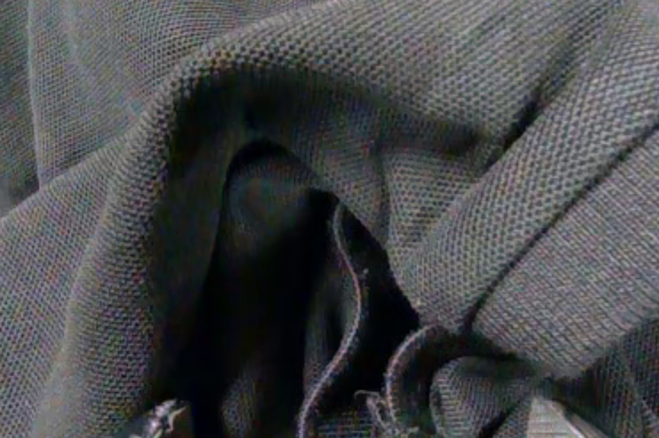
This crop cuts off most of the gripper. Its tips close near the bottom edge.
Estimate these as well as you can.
What forward advance puts the fingertips level with the dark cloth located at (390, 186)?
0.007 meters

I need to point straight at the dark cloth. How much left/right, how much up/down?
0.002 meters to the right and 0.039 meters up

